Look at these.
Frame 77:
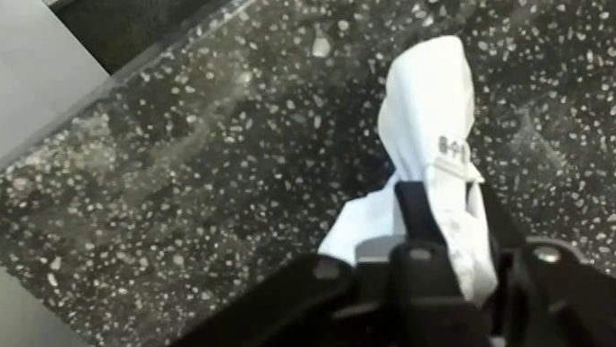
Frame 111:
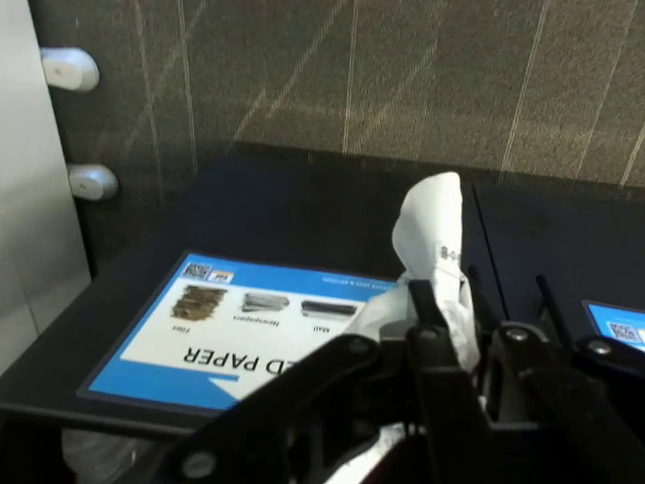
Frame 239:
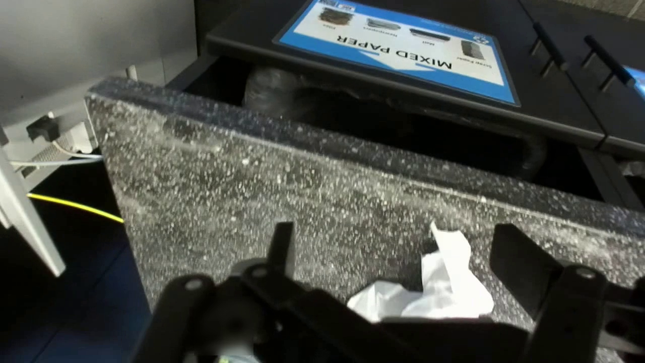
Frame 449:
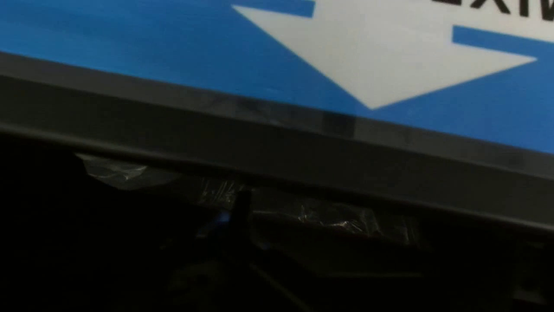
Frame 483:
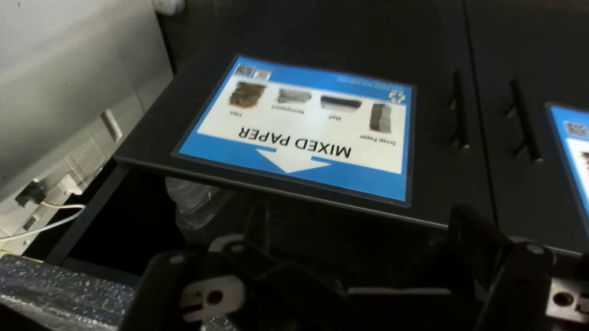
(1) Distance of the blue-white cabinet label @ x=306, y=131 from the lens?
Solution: About 0.448 meters.
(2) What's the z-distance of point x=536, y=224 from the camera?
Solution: About 0.368 meters.
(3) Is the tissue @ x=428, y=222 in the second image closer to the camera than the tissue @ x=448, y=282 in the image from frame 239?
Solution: Yes.
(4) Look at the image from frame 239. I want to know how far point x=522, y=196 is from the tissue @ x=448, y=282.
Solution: About 0.085 meters.
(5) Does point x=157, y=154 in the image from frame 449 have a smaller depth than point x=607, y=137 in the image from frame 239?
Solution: Yes.
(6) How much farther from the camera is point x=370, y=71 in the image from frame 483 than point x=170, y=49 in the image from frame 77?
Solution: 0.355 meters.
